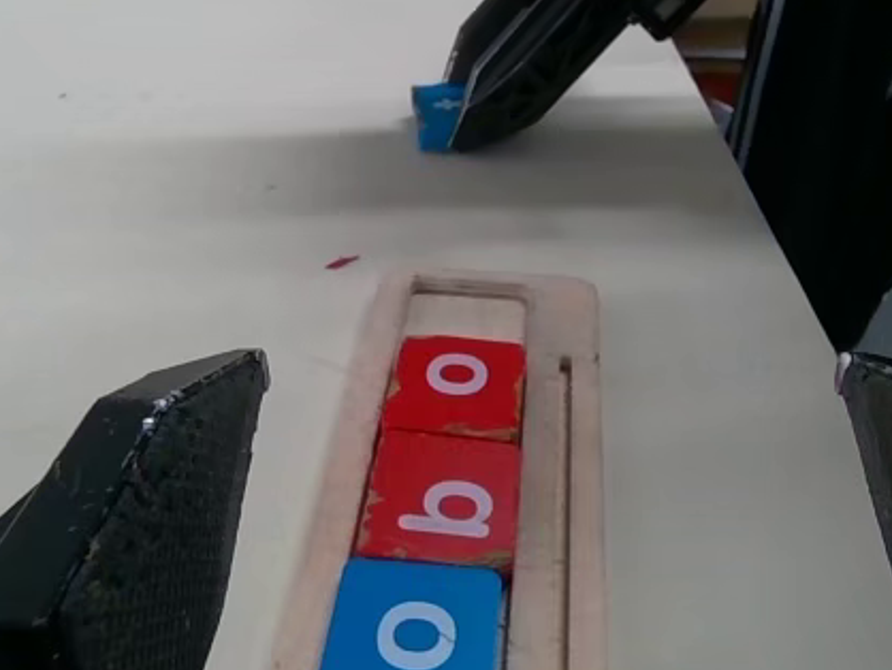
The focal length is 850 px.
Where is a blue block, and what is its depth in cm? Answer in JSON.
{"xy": [412, 643], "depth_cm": 15.3}
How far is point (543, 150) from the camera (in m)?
0.300
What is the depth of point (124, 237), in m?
0.253
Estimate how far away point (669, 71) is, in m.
0.356
